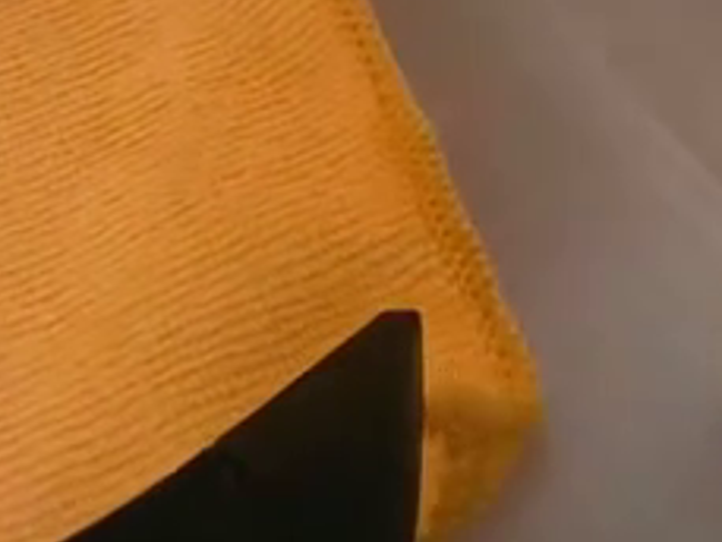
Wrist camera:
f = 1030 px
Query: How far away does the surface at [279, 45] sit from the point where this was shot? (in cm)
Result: ~15.0 centimeters
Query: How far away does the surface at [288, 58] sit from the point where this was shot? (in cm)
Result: ~14.9 centimeters
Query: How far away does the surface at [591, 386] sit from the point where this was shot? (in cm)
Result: ~13.3 centimeters
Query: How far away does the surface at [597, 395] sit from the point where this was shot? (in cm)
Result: ~13.2 centimeters
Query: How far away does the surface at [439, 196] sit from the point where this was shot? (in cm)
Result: ~13.5 centimeters
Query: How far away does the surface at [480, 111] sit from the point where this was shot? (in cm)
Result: ~15.0 centimeters
